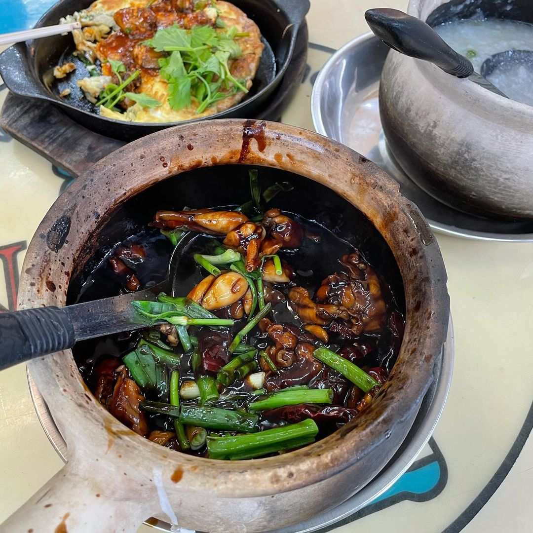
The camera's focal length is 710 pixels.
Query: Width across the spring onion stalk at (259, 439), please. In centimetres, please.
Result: 1.0 cm
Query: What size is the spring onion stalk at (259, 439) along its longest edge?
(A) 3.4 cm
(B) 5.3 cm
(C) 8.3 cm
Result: (B) 5.3 cm
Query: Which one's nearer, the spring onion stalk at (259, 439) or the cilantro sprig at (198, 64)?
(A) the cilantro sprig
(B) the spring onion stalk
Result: (B) the spring onion stalk
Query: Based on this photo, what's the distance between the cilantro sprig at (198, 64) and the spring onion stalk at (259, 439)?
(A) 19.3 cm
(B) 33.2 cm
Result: (B) 33.2 cm
